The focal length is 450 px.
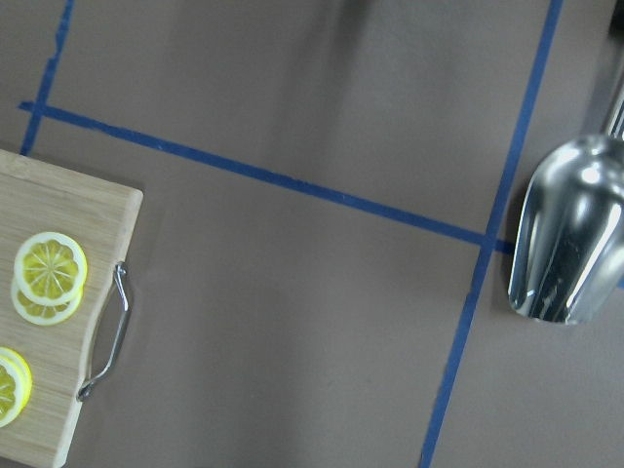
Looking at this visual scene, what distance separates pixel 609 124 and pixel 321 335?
0.29 meters

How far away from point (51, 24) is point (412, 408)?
0.45m

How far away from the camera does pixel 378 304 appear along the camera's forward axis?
1.228ft

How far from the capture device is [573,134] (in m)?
0.37

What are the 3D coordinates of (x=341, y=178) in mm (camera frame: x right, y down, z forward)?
(24, -45, 379)

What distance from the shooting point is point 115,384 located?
0.38 m

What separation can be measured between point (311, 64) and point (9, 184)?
27.1 centimetres

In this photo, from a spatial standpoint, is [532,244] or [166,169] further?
[166,169]

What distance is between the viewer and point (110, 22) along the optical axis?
0.39m

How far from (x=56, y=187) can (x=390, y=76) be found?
29.3 cm

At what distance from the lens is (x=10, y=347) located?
1.207 ft

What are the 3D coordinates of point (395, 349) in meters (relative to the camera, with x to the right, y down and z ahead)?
(0.068, 0.097, 0.373)

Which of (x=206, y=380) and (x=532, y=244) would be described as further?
(x=206, y=380)

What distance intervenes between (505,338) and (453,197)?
12.4cm

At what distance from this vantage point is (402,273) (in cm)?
37.5

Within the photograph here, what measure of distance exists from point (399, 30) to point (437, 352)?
0.891 feet

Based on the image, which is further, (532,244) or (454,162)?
(454,162)

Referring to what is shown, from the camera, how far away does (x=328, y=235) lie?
0.38 meters

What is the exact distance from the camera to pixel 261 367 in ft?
1.23

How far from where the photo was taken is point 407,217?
0.38 meters

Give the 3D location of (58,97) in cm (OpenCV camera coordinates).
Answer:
(-22.0, -11.7, 38.9)
